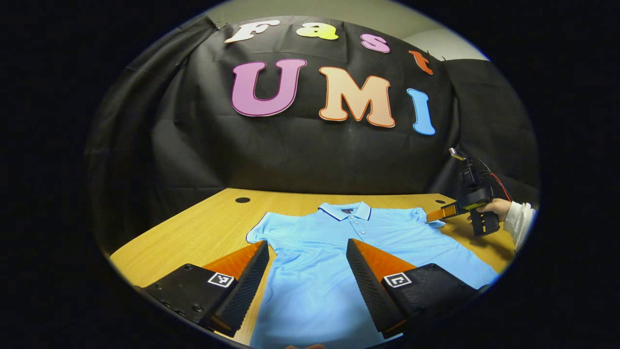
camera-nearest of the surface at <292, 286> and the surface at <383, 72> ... The surface at <292, 286>
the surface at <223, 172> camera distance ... 22.9 inches
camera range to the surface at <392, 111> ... 21.4 inches
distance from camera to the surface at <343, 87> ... 20.4 inches
